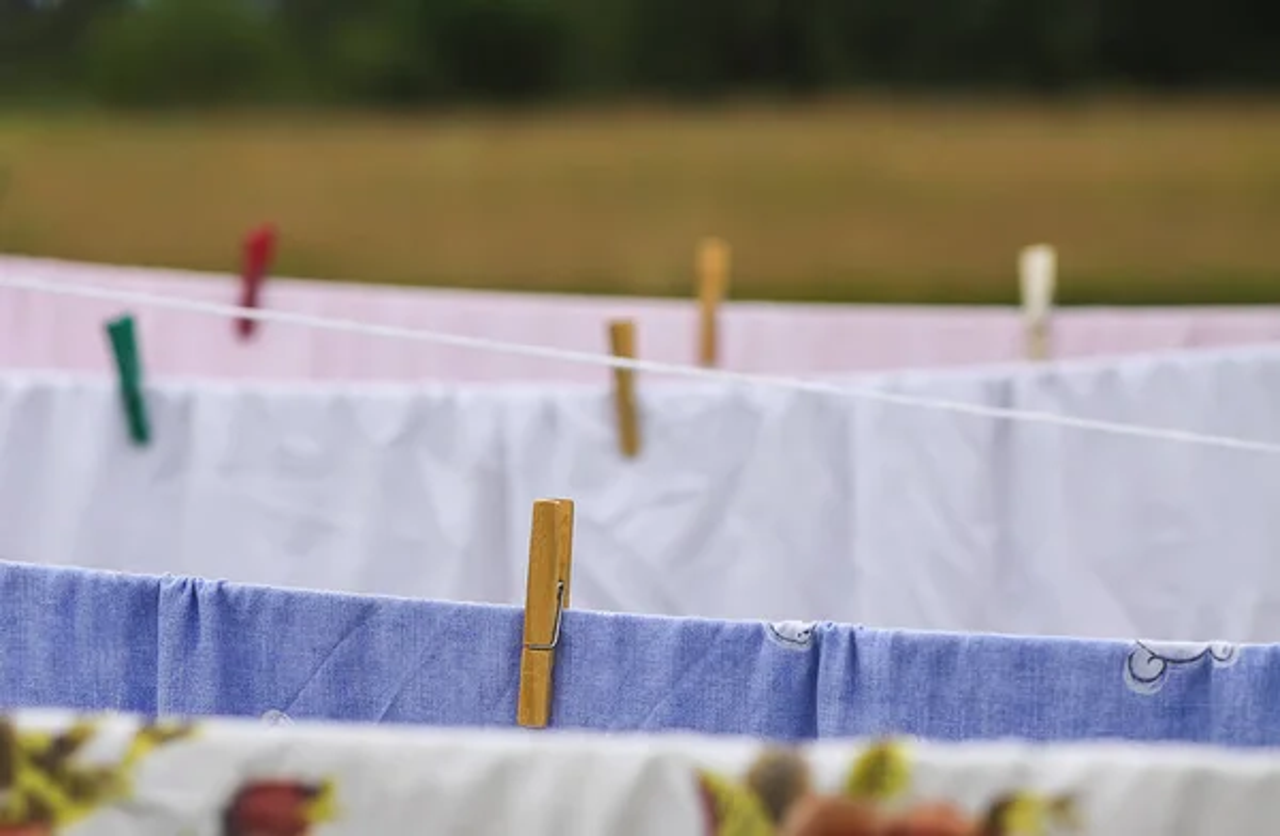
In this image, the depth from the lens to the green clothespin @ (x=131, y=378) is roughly 1230 millimetres.
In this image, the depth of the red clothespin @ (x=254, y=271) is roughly 1401 millimetres.
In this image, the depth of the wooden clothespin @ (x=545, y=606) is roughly 895 millimetres.
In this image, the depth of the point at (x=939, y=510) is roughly 1275 millimetres.
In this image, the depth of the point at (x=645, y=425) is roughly 1271 millimetres.
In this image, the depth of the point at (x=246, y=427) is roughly 1252 millimetres.
